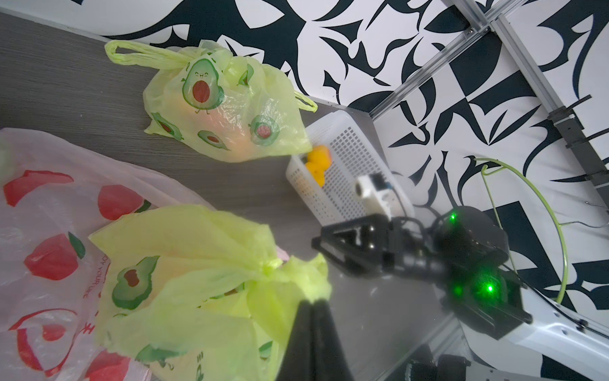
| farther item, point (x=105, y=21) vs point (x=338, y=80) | point (x=338, y=80) |
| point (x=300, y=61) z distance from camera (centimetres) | 62.7 |
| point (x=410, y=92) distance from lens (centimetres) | 83.6 |
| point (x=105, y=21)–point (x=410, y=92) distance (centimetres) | 87.4 |
